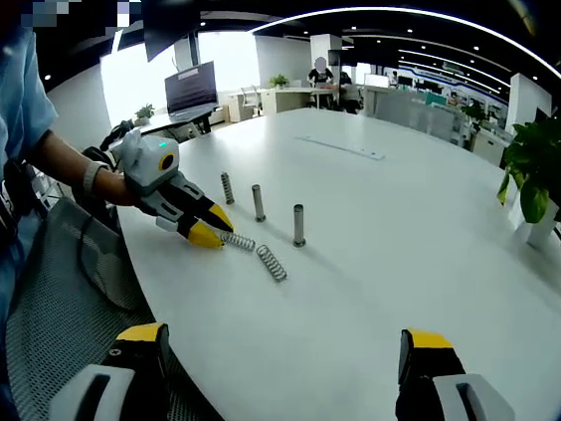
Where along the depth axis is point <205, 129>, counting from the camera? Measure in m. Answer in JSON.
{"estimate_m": 1.047}

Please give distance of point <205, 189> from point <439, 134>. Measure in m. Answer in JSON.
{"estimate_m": 1.079}

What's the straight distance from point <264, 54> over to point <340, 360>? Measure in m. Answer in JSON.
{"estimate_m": 5.478}

